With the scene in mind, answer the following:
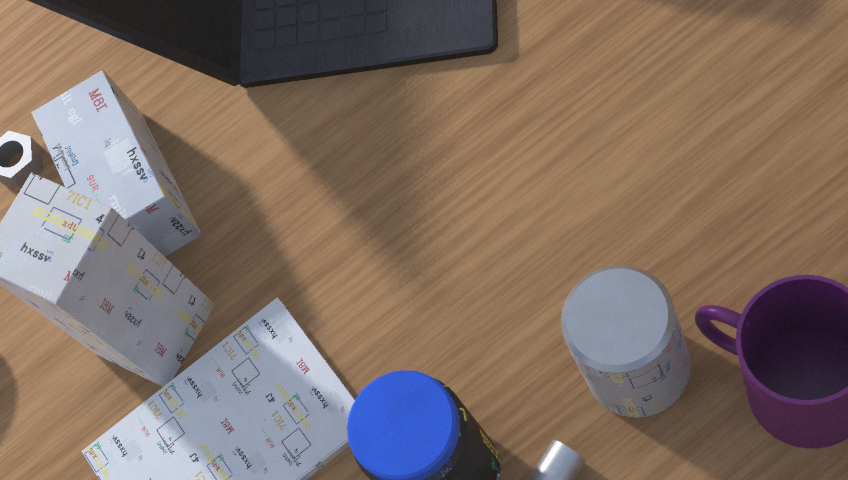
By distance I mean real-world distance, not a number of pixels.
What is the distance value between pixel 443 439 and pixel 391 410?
0.040 metres

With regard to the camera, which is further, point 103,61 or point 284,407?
point 103,61

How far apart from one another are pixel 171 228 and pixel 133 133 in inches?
3.07

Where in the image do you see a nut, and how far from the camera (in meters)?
(27, 161), 1.303 meters

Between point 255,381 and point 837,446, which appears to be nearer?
point 837,446

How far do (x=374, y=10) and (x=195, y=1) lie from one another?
144 millimetres

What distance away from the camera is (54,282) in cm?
105.3

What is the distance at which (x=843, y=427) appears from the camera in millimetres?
1045

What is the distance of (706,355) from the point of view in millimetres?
1120

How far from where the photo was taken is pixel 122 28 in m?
1.220

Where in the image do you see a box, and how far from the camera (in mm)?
[99,280], 1082 mm

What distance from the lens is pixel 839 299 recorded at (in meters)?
1.028

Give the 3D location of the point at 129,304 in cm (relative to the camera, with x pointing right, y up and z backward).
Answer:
(-20.7, -4.5, -112.5)

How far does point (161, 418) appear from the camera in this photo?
119.6 cm

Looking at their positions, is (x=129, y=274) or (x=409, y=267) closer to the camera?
(x=129, y=274)

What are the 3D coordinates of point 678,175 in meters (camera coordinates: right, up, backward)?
(0.187, 0.047, -1.178)

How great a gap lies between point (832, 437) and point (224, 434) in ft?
1.425

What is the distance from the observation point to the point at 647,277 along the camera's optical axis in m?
1.035

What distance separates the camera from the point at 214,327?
1225mm
